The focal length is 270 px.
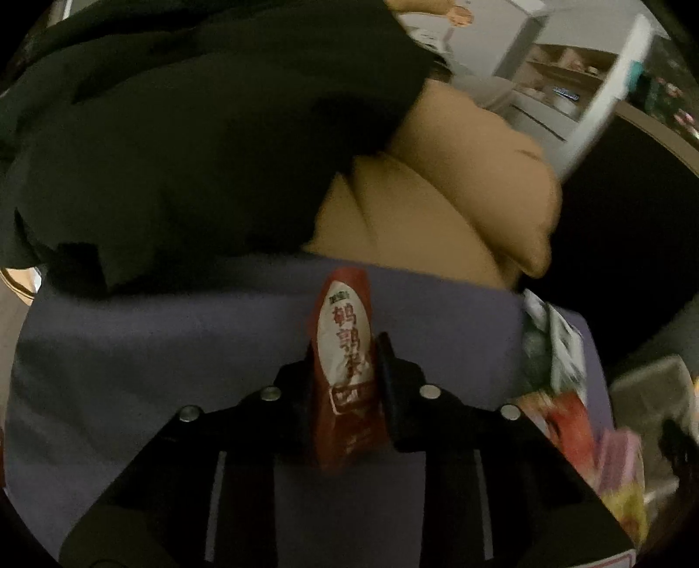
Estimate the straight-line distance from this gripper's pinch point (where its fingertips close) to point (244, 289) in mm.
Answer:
61

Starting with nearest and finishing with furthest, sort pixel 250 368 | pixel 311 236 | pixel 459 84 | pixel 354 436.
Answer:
pixel 354 436, pixel 250 368, pixel 311 236, pixel 459 84

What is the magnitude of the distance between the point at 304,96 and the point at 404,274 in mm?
134

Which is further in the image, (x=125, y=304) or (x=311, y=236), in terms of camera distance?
(x=311, y=236)

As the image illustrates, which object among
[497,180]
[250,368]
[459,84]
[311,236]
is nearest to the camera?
[250,368]

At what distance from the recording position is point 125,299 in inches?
4.09

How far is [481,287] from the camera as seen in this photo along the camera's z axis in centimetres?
19.7

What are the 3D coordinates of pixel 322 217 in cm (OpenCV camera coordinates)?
(-2.1, -5.6, 23.3)

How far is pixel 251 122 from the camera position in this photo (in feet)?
0.379

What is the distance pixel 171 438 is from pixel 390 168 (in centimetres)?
35.8

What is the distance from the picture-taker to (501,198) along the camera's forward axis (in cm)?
25.6

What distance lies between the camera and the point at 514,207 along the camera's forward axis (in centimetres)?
25.0

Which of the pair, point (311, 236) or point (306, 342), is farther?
point (311, 236)

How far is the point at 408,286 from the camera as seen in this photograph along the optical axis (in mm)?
172

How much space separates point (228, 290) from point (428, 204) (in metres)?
0.246

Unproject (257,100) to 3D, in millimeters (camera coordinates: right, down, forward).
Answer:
(-48, -98, 117)

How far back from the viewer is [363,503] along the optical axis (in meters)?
0.090

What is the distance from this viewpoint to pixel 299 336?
130 millimetres

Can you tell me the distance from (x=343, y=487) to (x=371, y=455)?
0.83 inches

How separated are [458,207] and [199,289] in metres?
0.282

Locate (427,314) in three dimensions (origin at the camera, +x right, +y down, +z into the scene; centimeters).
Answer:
(5.0, 2.2, 16.2)

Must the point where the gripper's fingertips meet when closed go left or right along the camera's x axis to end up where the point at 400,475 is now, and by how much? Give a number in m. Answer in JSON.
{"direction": "right", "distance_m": 0.026}

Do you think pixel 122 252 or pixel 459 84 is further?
pixel 459 84

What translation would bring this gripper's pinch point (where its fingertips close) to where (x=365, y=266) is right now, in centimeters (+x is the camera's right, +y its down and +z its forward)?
(1.2, -4.4, 4.6)

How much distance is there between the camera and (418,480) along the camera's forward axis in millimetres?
103

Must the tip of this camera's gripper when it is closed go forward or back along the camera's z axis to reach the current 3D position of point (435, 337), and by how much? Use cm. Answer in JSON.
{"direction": "forward", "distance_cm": 2.4}
